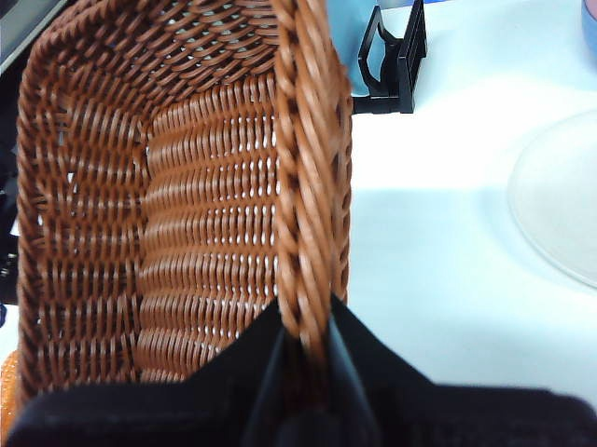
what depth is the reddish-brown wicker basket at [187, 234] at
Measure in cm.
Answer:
roughly 23.5cm
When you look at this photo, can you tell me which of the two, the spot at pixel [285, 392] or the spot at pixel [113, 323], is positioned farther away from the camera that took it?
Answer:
the spot at pixel [113, 323]
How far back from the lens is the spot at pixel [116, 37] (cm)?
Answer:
roughly 20.9cm
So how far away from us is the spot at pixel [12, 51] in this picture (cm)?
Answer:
roughly 59.0cm
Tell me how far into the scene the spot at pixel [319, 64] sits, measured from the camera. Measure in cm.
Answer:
roughly 11.1cm
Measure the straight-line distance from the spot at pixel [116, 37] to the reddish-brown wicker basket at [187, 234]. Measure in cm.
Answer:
roughly 10.5cm
